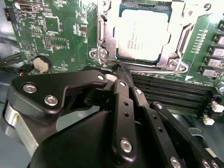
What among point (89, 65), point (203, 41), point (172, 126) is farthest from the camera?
point (89, 65)

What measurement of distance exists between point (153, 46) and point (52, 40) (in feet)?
0.359

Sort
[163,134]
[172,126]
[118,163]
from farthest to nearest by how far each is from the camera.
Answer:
[172,126] → [163,134] → [118,163]

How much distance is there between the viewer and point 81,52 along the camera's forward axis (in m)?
0.164

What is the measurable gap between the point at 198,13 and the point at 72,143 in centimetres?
13.2

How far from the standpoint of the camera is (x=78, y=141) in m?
0.065

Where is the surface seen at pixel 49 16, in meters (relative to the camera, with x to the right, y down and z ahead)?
(-0.064, -0.069, 0.149)

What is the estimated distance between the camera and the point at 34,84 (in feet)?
0.251

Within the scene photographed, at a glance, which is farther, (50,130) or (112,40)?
(112,40)

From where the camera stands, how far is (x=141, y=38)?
0.133 metres

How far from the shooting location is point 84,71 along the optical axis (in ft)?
0.360

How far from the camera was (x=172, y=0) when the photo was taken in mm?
114

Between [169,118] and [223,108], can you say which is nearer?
[169,118]

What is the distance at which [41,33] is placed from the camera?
0.162m

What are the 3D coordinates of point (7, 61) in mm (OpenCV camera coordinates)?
(-150, -32, 207)

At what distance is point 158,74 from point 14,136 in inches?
5.35

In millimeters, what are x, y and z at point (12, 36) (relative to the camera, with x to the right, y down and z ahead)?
(-133, -63, 192)

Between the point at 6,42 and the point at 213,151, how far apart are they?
28.2 cm

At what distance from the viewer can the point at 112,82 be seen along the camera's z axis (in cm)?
12.4

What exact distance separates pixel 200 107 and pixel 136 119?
4.01 inches

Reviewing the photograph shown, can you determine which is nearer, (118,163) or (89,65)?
(118,163)

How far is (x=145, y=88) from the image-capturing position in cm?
17.0

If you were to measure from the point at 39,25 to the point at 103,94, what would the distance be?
111 millimetres
